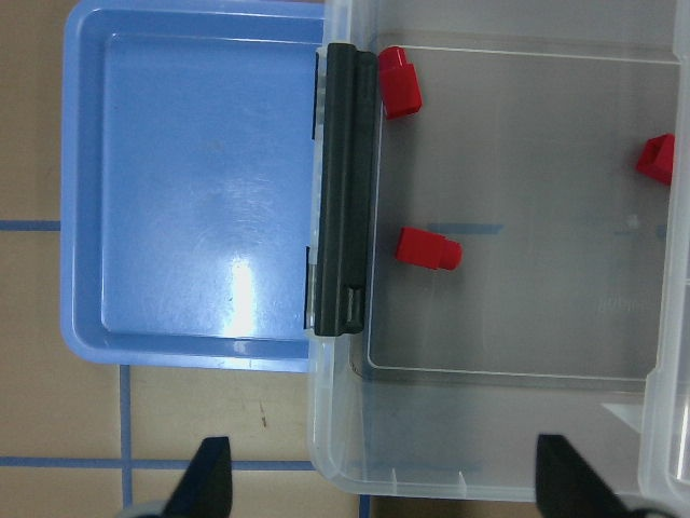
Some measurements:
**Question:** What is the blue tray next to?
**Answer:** The blue tray is next to the clear plastic bin.

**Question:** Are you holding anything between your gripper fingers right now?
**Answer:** No, nothing.

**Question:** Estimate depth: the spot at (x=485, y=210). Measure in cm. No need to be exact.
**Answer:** About 48 cm

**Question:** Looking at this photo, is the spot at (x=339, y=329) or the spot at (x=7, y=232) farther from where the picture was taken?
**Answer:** The spot at (x=7, y=232)

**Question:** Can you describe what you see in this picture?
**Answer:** A clear plastic bin with a dark latch and a few small red blocks inside sits beside an empty blue tray on a tan surface marked with blue lines.

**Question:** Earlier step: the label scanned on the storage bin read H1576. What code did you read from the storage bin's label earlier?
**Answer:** The storage bin's label read H1576.

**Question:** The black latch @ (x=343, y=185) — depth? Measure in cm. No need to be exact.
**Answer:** About 31 cm

